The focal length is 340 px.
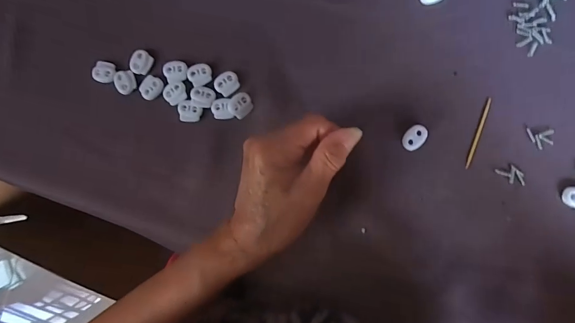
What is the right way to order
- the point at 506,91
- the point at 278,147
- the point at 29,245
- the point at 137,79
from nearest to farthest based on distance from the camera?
the point at 278,147
the point at 506,91
the point at 137,79
the point at 29,245

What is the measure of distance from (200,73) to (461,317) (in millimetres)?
305

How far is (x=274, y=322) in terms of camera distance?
32.4 centimetres

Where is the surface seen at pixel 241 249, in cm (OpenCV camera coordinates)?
(-3.5, 6.5, 25.7)

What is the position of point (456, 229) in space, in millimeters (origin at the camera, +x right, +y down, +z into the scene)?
(140, 57, 290)

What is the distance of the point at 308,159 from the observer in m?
0.243

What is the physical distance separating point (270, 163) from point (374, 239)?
12.2 centimetres

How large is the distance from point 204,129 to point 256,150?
9.1cm

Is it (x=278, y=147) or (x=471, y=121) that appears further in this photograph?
(x=471, y=121)

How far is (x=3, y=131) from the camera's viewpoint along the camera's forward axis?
14.40 inches

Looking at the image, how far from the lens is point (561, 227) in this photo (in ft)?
0.935

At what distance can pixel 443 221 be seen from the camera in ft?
0.957

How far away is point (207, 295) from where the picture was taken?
262 millimetres

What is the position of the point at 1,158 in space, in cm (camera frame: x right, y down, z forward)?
(-31.0, -0.3, 36.7)

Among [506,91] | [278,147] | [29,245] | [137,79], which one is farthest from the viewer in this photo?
[29,245]

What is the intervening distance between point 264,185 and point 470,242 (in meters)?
0.182

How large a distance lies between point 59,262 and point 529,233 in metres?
0.993

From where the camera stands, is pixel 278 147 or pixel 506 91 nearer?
pixel 278 147

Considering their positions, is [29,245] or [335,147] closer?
[335,147]

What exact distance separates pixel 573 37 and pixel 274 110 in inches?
9.89

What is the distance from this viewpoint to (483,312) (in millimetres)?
287

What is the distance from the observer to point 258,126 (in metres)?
0.304

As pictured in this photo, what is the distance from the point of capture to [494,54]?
0.945 feet
